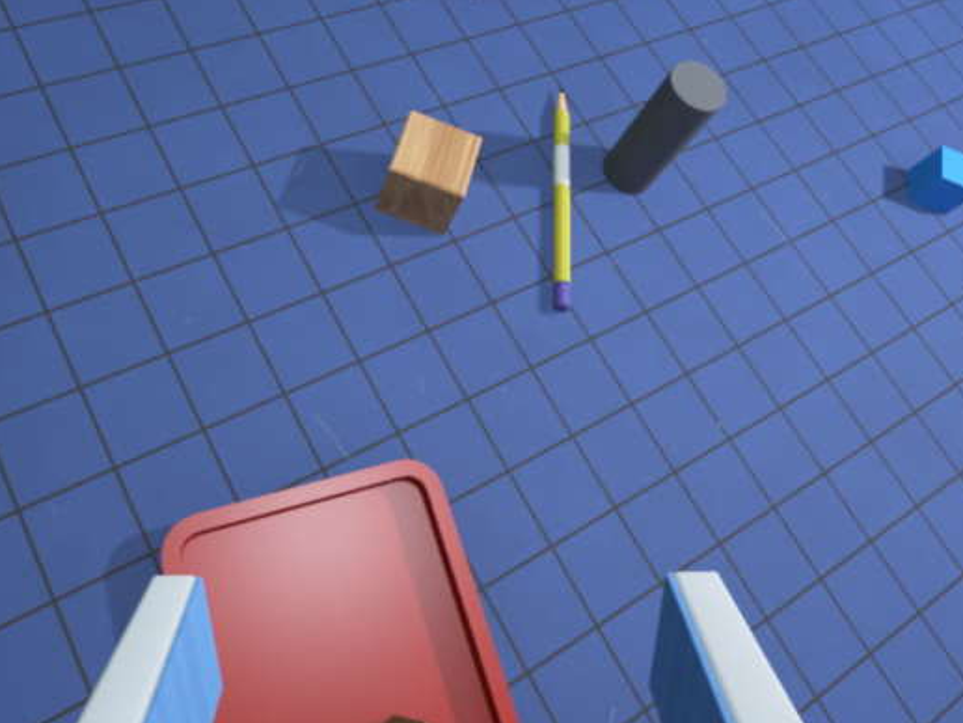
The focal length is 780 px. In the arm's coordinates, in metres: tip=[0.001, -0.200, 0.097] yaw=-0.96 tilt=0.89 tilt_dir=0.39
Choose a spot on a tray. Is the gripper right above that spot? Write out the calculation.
Tray: pixel (345, 630)
Spot straight below the gripper: (309, 654)
Gap right in the picture ≈ 0.012 m
Gap up in the picture ≈ 0.009 m
Picture right, in the arm's axes = (cos(yaw), sin(yaw)) = (cos(-0.96), sin(-0.96)) = (0.574, -0.819)
Picture up, in the arm's axes = (-sin(yaw), cos(yaw)) = (0.819, 0.574)
Move = gap right * picture right + gap up * picture up = 0.012 * (0.574, -0.819) + 0.009 * (0.819, 0.574) = (0.014, -0.005) m
New position = tip + move = (0.001, -0.200) + (0.014, -0.005) = (0.015, -0.205) m
Length of the move = sqrt(0.014^2 + (-0.005)^2) = 0.015 m
Lined up (within 0.02 m)? 0.015 < 0.02, so yes
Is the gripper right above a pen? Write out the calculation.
Pen: pixel (561, 207)
Spot straight below the gripper: (309, 654)
Gap right in the picture ≈ 0.104 m
Gap up in the picture ≈ 0.186 m
Picture right, in the arm's axes = (cos(yaw), sin(yaw)) = (cos(-0.96), sin(-0.96)) = (0.574, -0.819)
Picture up, in the arm's axes = (-sin(yaw), cos(yaw)) = (0.819, 0.574)
Move = gap right * picture right + gap up * picture up = 0.104 * (0.574, -0.819) + 0.186 * (0.819, 0.574) = (0.212, 0.022) m
New position = tip + move = (0.001, -0.200) + (0.212, 0.022) = (0.213, -0.178) m
Length of the move = sqrt(0.212^2 + 0.022^2) = 0.213 m
Lined up (within 0.02 m)? 0.213 >= 0.02, so no
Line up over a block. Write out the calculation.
Block: pixel (429, 174)
Spot straight below the gripper: (309, 654)
Gap right in the picture ≈ 0.036 m
Gap up in the picture ≈ 0.176 m
Picture right, in the arm's axes = (cos(yaw), sin(yaw)) = (cos(-0.96), sin(-0.96)) = (0.574, -0.819)
Picture up, in the arm's axes = (-sin(yaw), cos(yaw)) = (0.819, 0.574)
Move = gap right * picture right + gap up * picture up = 0.036 * (0.574, -0.819) + 0.176 * (0.819, 0.574) = (0.165, 0.072) m
New position = tip + move = (0.001, -0.200) + (0.165, 0.072) = (0.166, -0.128) m
Length of the move = sqrt(0.165^2 + 0.072^2) = 0.180 m
Lined up before moving (within 0.02 m)? 0.180 >= 0.02, so no
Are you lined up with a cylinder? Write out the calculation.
Cylinder: pixel (664, 127)
Spot straight below the gripper: (309, 654)
Gap right in the picture ≈ 0.135 m
Gap up in the picture ≈ 0.206 m
Picture right, in the arm's axes = (cos(yaw), sin(yaw)) = (cos(-0.96), sin(-0.96)) = (0.574, -0.819)
Picture up, in the arm's axes = (-sin(yaw), cos(yaw)) = (0.819, 0.574)
Move = gap right * picture right + gap up * picture up = 0.135 * (0.574, -0.819) + 0.206 * (0.819, 0.574) = (0.246, 0.008) m
New position = tip + move = (0.001, -0.200) + (0.246, 0.008) = (0.247, -0.192) m
Length of the move = sqrt(0.246^2 + 0.008^2) = 0.246 m
Lined up (within 0.02 m)? 0.246 >= 0.02, so no
